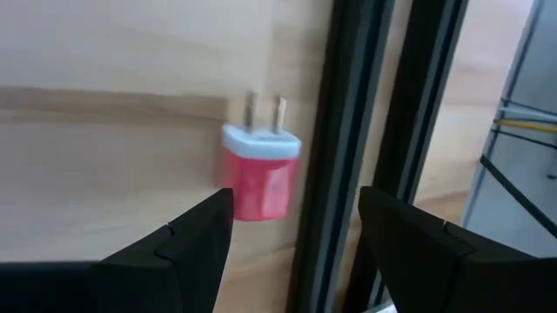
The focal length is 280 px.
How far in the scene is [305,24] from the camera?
133 mm

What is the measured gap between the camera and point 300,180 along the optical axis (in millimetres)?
160

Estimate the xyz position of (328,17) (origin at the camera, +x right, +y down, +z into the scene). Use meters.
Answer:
(0.025, -0.066, 0.137)

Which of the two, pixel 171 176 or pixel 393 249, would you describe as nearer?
pixel 393 249

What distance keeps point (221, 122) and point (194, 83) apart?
0.068 ft

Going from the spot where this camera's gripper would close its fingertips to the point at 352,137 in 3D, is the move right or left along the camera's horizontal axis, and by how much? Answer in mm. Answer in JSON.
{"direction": "right", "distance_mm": 27}

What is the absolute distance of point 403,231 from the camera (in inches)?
3.06

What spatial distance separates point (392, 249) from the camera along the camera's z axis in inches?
3.28

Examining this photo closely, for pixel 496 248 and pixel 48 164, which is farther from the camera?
pixel 48 164

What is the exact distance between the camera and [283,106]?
5.55 inches

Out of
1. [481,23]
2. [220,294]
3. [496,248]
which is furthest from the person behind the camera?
[481,23]

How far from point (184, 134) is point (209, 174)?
2.3 cm

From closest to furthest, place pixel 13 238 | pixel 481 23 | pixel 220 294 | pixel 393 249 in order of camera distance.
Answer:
pixel 393 249 → pixel 13 238 → pixel 220 294 → pixel 481 23

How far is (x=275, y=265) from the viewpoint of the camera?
0.567ft

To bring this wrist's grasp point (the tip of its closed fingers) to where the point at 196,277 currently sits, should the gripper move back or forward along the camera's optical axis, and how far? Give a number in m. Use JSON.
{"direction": "back", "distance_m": 0.041}

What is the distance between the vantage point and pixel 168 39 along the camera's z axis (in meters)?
0.109

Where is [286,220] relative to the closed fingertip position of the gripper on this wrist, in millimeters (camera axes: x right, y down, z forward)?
(-5, 20, 56)

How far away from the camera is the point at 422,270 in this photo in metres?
0.070

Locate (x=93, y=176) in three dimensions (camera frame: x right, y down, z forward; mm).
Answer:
(-73, 9, 111)

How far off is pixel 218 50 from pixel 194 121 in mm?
31

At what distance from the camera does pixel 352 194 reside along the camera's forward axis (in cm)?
15.4

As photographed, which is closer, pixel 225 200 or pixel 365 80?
pixel 225 200

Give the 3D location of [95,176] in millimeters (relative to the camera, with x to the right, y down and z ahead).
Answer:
(-72, 8, 112)

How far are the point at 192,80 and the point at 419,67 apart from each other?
0.121 m

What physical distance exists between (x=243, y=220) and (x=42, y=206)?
76mm

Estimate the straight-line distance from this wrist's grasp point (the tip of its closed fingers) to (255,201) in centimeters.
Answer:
2.1
